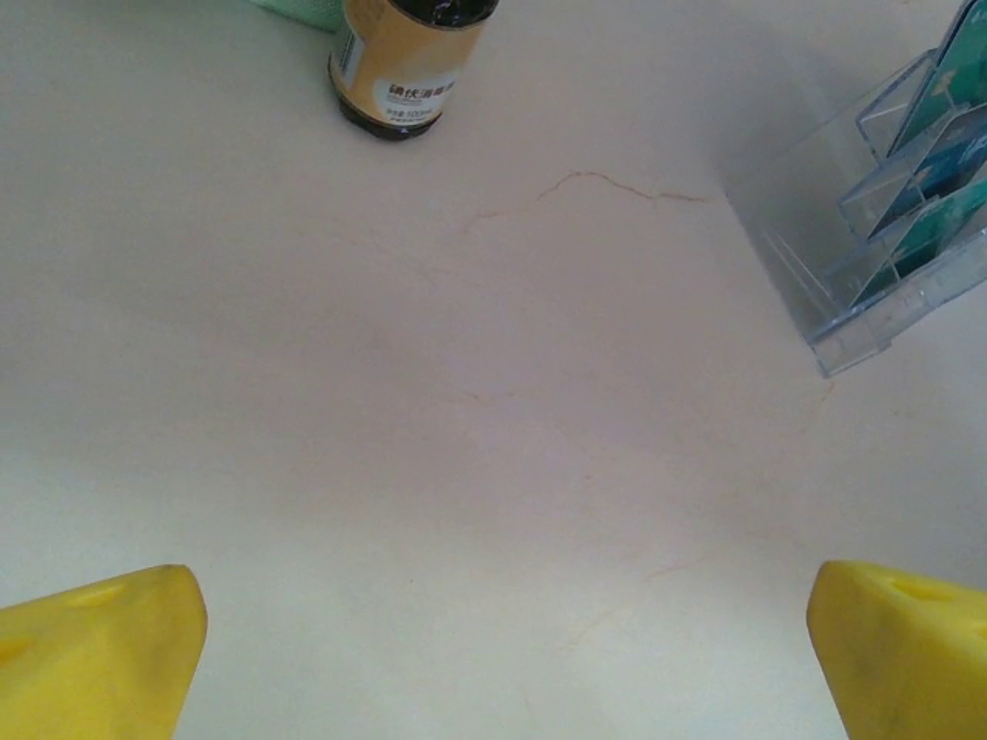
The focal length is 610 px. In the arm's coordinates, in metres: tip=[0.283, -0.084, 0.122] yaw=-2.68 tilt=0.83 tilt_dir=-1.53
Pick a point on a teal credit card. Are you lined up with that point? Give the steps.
Teal credit card: at (958, 77)
Spot straight below the gripper: (364, 574)
Offset right in the image ~ 0.178 m
Offset up in the image ~ 0.164 m
Image right, in the arm's axes = (cos(yaw), sin(yaw)) = (cos(-2.68), sin(-2.68)) = (-0.895, -0.445)
Image up, in the arm's axes = (-sin(yaw), cos(yaw)) = (0.445, -0.895)
Move = offset right * image right + offset up * image up = 0.178 * (-0.895, -0.445) + 0.164 * (0.445, -0.895) = (-0.086, -0.226) m
Target = tip + move = (0.283, -0.084) + (-0.086, -0.226) = (0.197, -0.310) m
Distance to move = sqrt((-0.086)**2 + (-0.226)**2) = 0.242 m
Lined up (within 0.02 m)? 0.242 >= 0.02, so no
